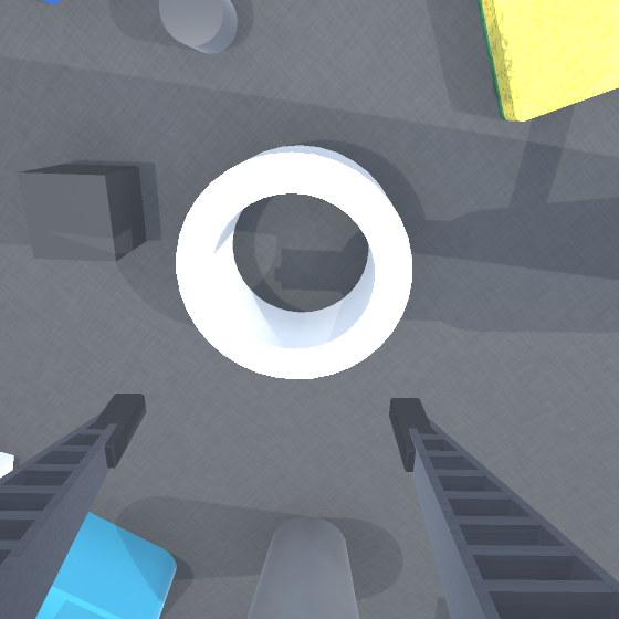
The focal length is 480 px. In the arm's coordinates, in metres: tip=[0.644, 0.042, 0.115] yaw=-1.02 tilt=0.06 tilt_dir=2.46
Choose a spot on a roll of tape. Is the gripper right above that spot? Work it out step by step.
Roll of tape: pixel (269, 325)
Spot straight below the gripper: (298, 277)
Gap right in the picture ~ -0.013 m
Gap up in the picture ~ -0.019 m
Picture right, in the arm's axes = (cos(yaw), sin(yaw)) = (cos(-1.02), sin(-1.02)) = (0.523, -0.852)
Picture up, in the arm's axes = (-sin(yaw), cos(yaw)) = (0.852, 0.523)
Move = gap right * picture right + gap up * picture up = -0.013 * (0.523, -0.852) + (-0.019) * (0.852, 0.523) = (-0.023, 0.001) m
Goal = tip + move = (0.644, 0.042) + (-0.023, 0.001) = (0.621, 0.043) m
Length of the move = sqrt((-0.023)**2 + 0.001**2) = 0.023 m
Lined up (within 0.02 m)? 0.023 >= 0.02, so no
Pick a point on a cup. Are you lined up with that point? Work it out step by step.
Cup: pixel (305, 574)
Spot straight below the gripper: (298, 277)
Gap right in the picture ~ 0.011 m
Gap up in the picture ~ -0.171 m
Picture right, in the arm's axes = (cos(yaw), sin(yaw)) = (cos(-1.02), sin(-1.02)) = (0.523, -0.852)
Picture up, in the arm's axes = (-sin(yaw), cos(yaw)) = (0.852, 0.523)
Move = gap right * picture right + gap up * picture up = 0.011 * (0.523, -0.852) + (-0.171) * (0.852, 0.523) = (-0.140, -0.099) m
Goal = tip + move = (0.644, 0.042) + (-0.140, -0.099) = (0.504, -0.057) m
Length of the move = sqrt((-0.140)**2 + (-0.099)**2) = 0.171 m
Lined up (within 0.02 m)? 0.171 >= 0.02, so no
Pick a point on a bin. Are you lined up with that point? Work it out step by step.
Bin: pixel (109, 576)
Spot straight below the gripper: (298, 277)
Gap right in the picture ~ -0.120 m
Gap up in the picture ~ -0.203 m
Picture right, in the arm's axes = (cos(yaw), sin(yaw)) = (cos(-1.02), sin(-1.02)) = (0.523, -0.852)
Picture up, in the arm's axes = (-sin(yaw), cos(yaw)) = (0.852, 0.523)
Move = gap right * picture right + gap up * picture up = -0.120 * (0.523, -0.852) + (-0.203) * (0.852, 0.523) = (-0.236, -0.004) m
Goal = tip + move = (0.644, 0.042) + (-0.236, -0.004) = (0.408, 0.038) m
Length of the move = sqrt((-0.236)**2 + (-0.004)**2) = 0.236 m
Lined up (within 0.02 m)? 0.236 >= 0.02, so no
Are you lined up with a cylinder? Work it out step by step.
Cylinder: pixel (200, 22)
Spot straight below the gripper: (298, 277)
Gap right in the picture ~ -0.041 m
Gap up in the picture ~ 0.121 m
Picture right, in the arm's axes = (cos(yaw), sin(yaw)) = (cos(-1.02), sin(-1.02)) = (0.523, -0.852)
Picture up, in the arm's axes = (-sin(yaw), cos(yaw)) = (0.852, 0.523)
Move = gap right * picture right + gap up * picture up = -0.041 * (0.523, -0.852) + 0.121 * (0.852, 0.523) = (0.082, 0.098) m
Goal = tip + move = (0.644, 0.042) + (0.082, 0.098) = (0.726, 0.140) m
Length of the move = sqrt(0.082**2 + 0.098**2) = 0.128 m
Lined up (within 0.02 m)? 0.128 >= 0.02, so no
